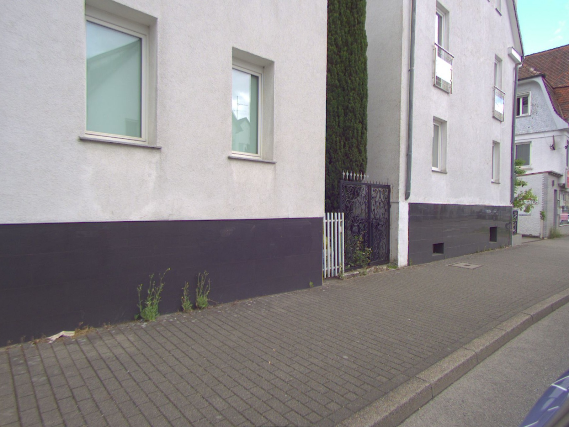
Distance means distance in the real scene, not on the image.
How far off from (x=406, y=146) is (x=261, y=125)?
165 inches

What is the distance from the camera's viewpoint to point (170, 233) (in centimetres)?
429

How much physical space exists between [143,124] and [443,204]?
8.09 m

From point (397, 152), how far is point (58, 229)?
22.7ft

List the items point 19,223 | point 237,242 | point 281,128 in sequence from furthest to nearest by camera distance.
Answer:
1. point 281,128
2. point 237,242
3. point 19,223

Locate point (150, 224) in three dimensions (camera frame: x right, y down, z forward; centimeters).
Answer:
(-156, 13, 412)

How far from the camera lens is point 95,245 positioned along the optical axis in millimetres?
3730

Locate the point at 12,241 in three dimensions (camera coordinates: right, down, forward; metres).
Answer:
(-2.51, 0.25, 3.23)

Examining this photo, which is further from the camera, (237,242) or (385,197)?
(385,197)

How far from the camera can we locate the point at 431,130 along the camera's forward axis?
911cm

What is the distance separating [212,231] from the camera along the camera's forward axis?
468 centimetres

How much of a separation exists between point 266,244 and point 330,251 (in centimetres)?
170

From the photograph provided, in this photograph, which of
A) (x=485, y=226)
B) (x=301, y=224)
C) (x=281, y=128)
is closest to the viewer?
(x=281, y=128)

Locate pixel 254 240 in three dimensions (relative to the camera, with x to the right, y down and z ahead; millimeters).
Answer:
(-444, 379, 5171)

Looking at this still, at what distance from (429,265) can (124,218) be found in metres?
6.97

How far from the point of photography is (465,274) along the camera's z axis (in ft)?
25.0

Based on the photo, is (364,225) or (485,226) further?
(485,226)

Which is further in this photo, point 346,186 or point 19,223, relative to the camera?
point 346,186

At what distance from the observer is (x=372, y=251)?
25.4 feet

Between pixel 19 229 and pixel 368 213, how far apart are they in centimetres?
617

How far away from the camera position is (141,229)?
406cm

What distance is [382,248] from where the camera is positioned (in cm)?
847

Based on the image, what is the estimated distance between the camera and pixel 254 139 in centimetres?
567
